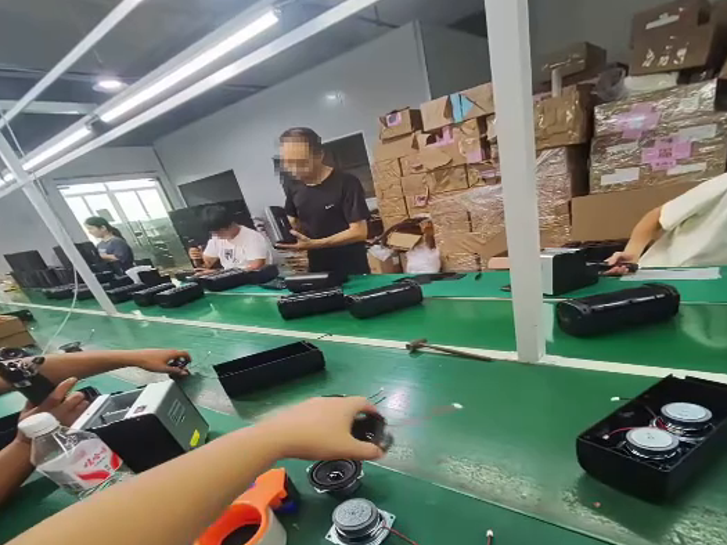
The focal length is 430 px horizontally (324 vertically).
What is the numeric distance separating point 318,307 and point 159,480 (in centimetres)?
112.3

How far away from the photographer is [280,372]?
34.16 inches

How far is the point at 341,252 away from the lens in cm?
206.3

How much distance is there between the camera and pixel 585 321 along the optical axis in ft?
2.814

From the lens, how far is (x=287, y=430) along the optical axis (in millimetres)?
355

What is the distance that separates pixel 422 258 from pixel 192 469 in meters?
4.320

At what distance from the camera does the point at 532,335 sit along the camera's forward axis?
763 mm

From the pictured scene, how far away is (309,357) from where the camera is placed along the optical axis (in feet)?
2.944

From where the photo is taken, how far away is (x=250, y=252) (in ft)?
10.050

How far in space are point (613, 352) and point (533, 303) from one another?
37.4cm

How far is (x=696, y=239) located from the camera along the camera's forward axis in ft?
4.361

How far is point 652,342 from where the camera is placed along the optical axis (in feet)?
3.119

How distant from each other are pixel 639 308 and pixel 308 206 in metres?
1.554

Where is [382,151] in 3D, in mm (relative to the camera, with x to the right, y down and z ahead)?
(188, -1492, 4597)

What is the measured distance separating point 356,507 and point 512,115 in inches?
27.01

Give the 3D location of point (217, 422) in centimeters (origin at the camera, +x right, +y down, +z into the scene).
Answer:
(-26.9, 35.9, 73.6)

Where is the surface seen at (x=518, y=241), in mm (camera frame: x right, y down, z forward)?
(250, -62, 720)

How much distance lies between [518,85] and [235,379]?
792 millimetres
